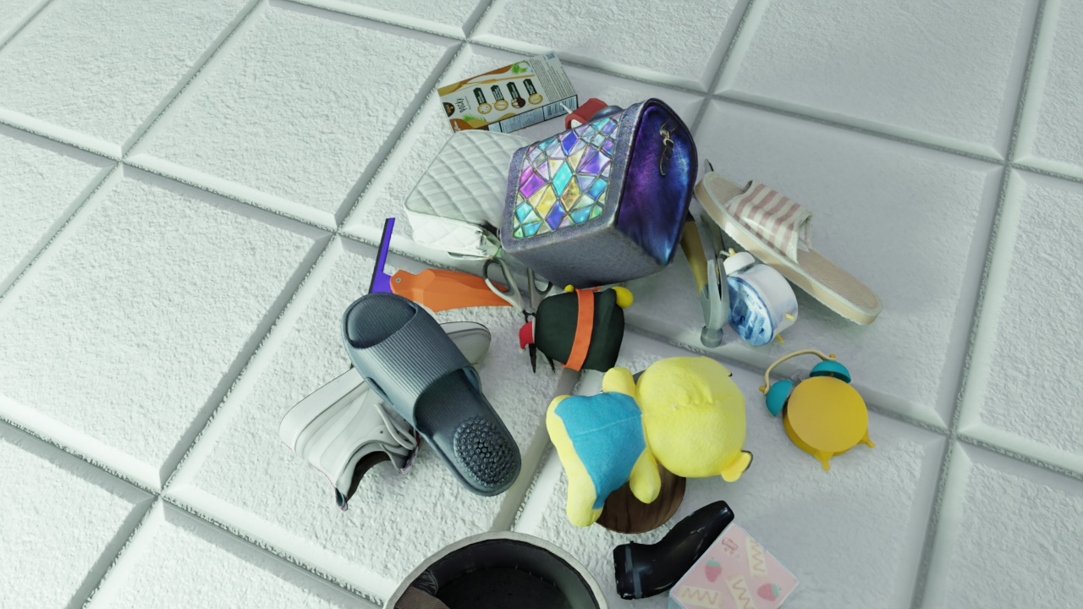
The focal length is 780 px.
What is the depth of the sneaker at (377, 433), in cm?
88.4
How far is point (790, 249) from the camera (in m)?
0.894
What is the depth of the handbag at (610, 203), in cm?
93.4
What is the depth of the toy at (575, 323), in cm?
89.7
